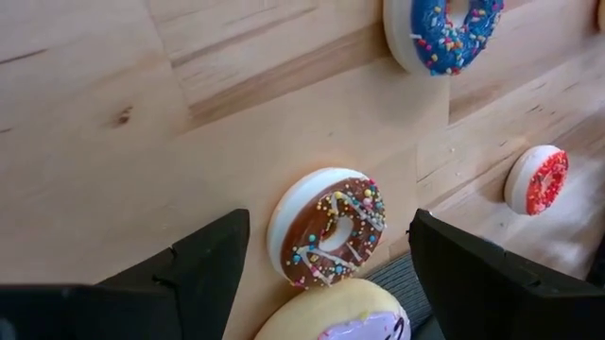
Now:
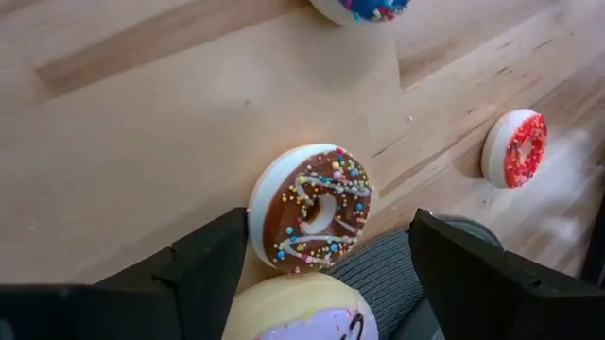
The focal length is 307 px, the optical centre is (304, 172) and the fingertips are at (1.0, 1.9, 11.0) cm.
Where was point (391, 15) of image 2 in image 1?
[459, 72]
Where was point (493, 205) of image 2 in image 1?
[509, 228]
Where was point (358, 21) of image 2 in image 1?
[433, 76]
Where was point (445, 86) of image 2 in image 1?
[485, 122]
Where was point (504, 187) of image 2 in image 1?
[523, 213]
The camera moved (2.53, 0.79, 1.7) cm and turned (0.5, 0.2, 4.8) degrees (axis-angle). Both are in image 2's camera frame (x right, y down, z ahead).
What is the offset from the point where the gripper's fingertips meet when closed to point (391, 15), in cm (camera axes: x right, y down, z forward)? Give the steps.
Match in image 1: (459, 72)
Lens distortion: small
With the camera's turn undone = (459, 72) rotated by (-0.5, -0.2, -4.8) degrees = (448, 63)
Disparity in x = 448 − 391 = 57 px
Pixels from centre = 448 − 304 = 144 px
Depth = (focal length × move right − pixels from centre × move ahead) / disparity = (307 × 2.53 − 144 × 1.7) / 57 = (776.71 − 244.8) / 57 = 531.91 / 57 = 9.3 cm
Right of the camera = (x − centre x) × depth / focal length = (391 − 304) × 9.3 / 307 = 2.6 cm
Down from the camera = (y − centre y) × depth / focal length = (15 − 172) × 9.3 / 307 = -4.8 cm
From the fingertips = (right, down, depth) − fingertips = (2.6, -4.8, 9.3) − (1.0, 1.9, 11.0) = (1.6, -6.7, -1.7) cm
Is that point where the fingertips would close? no
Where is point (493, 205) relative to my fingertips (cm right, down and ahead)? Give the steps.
Match in image 1: (509, 228)
Lens distortion: small
With the camera's turn undone = (509, 228) rotated by (-0.5, -0.2, -4.8) degrees = (512, 213)
Disparity in x = 512 − 493 = 19 px
Pixels from centre = 512 − 304 = 208 px
Depth = (focal length × move right − pixels from centre × move ahead) / disparity = (307 × 2.53 − 208 × 1.7) / 19 = (776.71 − 353.6) / 19 = 423.11 / 19 = 22.3 cm
Right of the camera ≈ 13.9 cm
Down from the camera ≈ 2.4 cm
From the fingertips = (right, down, depth) − fingertips = (13.9, 2.4, 22.3) − (1.0, 1.9, 11.0) = (12.9, 0.5, 11.3) cm
Is that point where the fingertips would close? no
